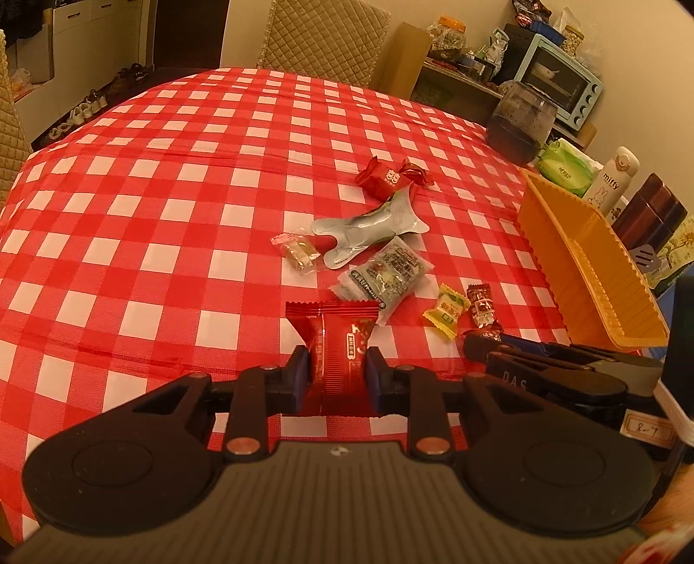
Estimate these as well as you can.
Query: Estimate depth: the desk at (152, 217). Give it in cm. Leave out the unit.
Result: 24.2
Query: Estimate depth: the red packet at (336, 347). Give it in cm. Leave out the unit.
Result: 14.6
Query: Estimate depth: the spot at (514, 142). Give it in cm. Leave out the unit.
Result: 53.7
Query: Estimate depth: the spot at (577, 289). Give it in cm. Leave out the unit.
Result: 26.7
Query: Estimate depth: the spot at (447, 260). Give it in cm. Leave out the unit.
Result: 30.4
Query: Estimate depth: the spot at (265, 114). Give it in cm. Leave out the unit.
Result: 41.0
